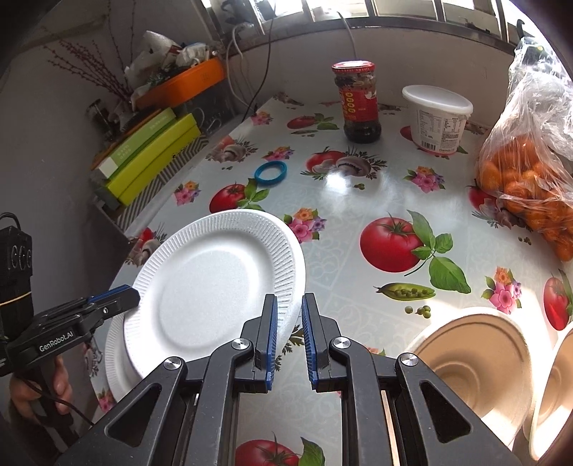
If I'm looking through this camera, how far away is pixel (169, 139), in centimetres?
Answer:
~43.4 cm
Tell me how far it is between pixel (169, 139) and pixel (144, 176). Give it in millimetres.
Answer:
~109 mm
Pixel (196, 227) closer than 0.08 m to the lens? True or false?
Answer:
false
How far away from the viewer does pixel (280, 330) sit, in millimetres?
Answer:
~119 mm
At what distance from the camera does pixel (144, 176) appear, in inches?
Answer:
~16.3 in
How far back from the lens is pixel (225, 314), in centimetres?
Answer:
~14.6 cm
